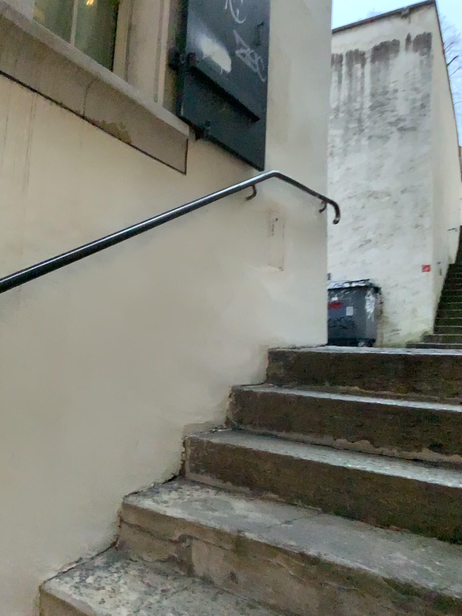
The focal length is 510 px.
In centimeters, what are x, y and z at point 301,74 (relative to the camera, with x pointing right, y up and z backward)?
(41, 130, -295)

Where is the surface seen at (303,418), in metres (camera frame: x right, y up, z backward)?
(0.28, -0.45, -1.97)

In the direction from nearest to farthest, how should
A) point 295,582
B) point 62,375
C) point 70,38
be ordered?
1. point 295,582
2. point 62,375
3. point 70,38

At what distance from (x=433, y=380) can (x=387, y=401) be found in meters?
0.29

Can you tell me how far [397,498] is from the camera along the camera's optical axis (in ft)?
4.73

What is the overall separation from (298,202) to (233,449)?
59.4 inches

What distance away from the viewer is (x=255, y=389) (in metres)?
2.17

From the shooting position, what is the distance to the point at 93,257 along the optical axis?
5.40ft

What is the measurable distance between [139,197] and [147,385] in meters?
0.68

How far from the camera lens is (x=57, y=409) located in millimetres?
1502

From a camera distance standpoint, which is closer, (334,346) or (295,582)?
(295,582)

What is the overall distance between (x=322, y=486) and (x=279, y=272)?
1.30 m

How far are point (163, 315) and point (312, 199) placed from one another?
4.53 feet

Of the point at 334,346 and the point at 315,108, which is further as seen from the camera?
the point at 315,108

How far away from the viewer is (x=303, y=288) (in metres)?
2.91

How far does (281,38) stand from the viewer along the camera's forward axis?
2725mm

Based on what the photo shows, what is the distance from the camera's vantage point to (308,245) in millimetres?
2975

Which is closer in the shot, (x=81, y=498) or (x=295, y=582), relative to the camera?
(x=295, y=582)

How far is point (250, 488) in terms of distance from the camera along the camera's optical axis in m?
1.74

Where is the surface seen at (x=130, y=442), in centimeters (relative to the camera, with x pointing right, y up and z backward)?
(-34, -48, -176)

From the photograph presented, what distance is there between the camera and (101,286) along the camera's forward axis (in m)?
1.67

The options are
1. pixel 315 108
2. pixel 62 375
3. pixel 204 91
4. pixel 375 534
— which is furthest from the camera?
pixel 315 108

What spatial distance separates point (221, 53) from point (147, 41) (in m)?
0.33
